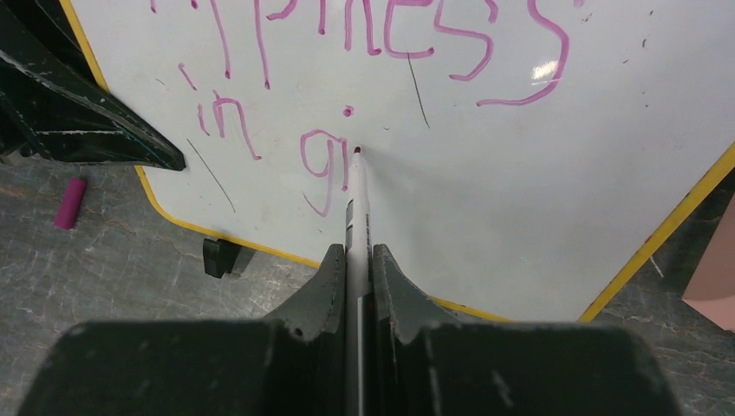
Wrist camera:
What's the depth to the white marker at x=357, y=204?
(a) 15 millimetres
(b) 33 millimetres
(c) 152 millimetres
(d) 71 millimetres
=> c
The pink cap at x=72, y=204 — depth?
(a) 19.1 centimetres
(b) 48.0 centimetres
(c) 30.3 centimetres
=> c
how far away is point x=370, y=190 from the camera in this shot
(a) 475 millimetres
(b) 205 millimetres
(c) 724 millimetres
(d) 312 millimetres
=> b
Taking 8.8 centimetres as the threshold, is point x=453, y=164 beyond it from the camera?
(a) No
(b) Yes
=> b
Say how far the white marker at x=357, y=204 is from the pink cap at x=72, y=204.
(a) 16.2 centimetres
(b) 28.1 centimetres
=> b
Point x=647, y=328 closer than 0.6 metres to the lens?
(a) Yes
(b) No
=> a
